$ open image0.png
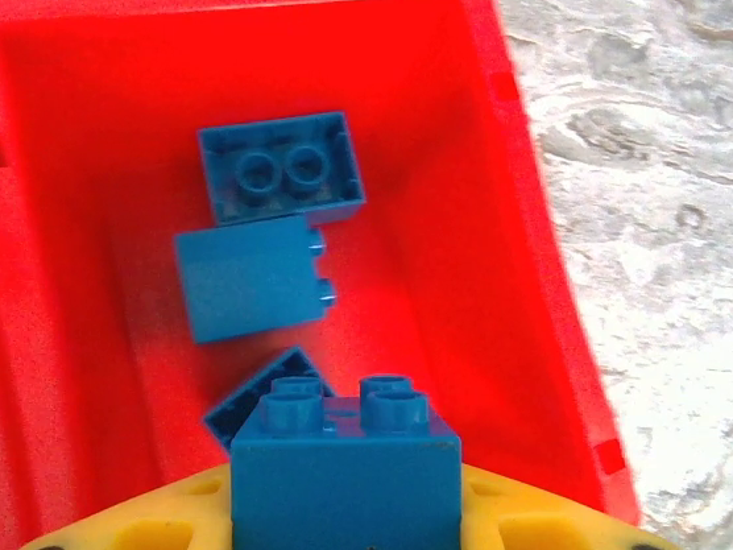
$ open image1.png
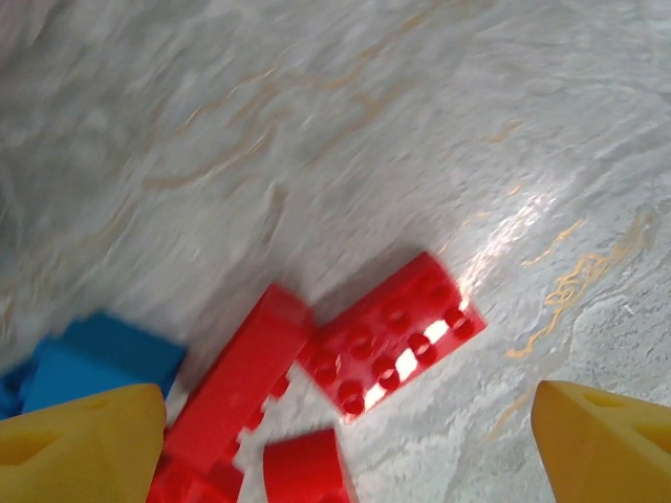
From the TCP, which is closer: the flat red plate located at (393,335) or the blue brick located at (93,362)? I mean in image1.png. Closest is the flat red plate.
